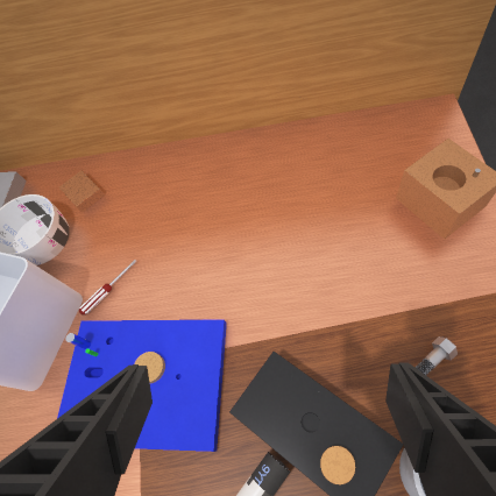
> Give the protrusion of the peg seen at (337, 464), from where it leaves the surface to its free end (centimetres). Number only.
0.8
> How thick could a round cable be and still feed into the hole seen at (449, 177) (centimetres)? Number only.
4.3
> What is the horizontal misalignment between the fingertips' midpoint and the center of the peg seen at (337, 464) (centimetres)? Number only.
4.6
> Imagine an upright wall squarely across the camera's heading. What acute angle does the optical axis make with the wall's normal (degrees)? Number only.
60
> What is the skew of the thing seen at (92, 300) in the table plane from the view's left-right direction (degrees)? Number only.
48
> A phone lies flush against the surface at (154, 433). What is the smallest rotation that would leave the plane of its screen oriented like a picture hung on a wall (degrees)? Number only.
90
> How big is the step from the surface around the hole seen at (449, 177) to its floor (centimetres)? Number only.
2.5
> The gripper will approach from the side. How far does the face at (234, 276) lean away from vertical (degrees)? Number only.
90
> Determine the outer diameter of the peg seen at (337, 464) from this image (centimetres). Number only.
3.6
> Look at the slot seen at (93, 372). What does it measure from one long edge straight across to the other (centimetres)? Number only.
1.3
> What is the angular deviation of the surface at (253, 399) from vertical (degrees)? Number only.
90
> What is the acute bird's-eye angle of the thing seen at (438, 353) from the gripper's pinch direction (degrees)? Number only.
39
